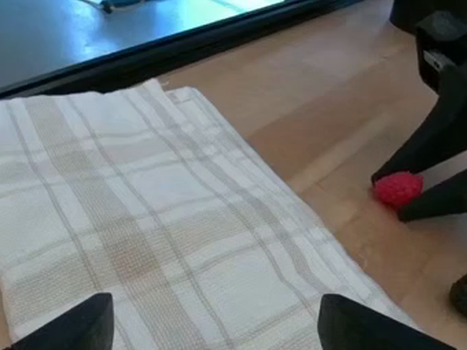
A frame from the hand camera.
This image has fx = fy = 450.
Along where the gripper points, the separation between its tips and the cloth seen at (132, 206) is 0.139m.
